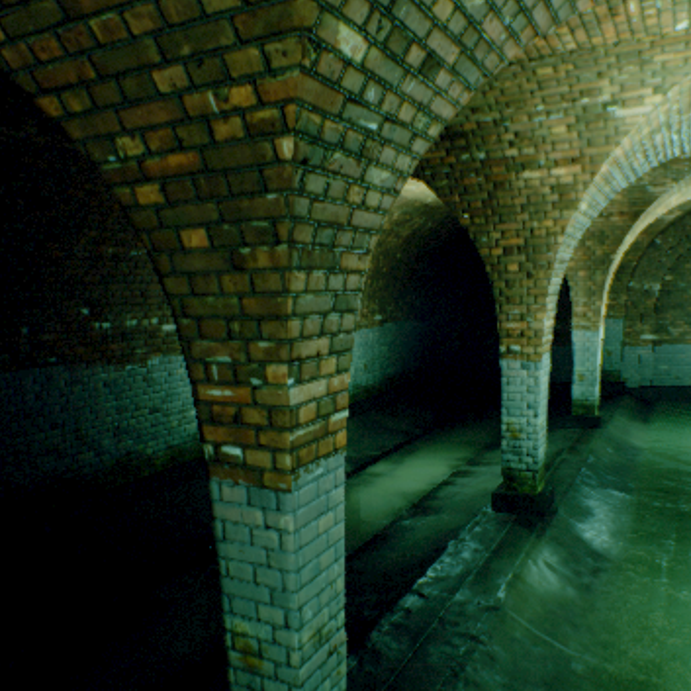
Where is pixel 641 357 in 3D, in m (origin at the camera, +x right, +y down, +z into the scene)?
(7.42, 0.34, 15.44)

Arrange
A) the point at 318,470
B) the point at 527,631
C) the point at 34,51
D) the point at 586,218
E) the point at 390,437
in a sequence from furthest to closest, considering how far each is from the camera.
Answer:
the point at 390,437, the point at 586,218, the point at 527,631, the point at 318,470, the point at 34,51

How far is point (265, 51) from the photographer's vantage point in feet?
6.72

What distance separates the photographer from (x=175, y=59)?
220 centimetres

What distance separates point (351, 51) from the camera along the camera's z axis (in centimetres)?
219

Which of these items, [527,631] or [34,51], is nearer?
[34,51]

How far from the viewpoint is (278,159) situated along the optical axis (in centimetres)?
224

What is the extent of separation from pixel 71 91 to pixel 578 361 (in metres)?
10.6

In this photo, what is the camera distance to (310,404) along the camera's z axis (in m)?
2.70

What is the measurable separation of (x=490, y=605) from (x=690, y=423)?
1084cm

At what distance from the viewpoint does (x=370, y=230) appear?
2893 mm

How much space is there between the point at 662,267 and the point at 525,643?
503 inches

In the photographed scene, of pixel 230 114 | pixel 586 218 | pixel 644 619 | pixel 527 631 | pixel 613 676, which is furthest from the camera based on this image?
pixel 586 218

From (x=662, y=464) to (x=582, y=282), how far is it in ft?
11.4

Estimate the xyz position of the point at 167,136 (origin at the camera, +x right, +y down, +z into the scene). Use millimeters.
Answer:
(-646, -752, 2394)

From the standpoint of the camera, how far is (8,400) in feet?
22.5

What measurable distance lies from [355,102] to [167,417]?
724 cm

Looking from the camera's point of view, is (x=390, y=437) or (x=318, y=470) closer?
(x=318, y=470)

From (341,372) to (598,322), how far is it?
31.4 ft

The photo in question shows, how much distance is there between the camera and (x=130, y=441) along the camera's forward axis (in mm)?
8287

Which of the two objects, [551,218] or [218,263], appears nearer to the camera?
[218,263]

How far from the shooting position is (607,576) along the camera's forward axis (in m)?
6.11

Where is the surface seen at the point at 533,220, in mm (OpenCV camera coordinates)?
(1958, -1271, 6563)
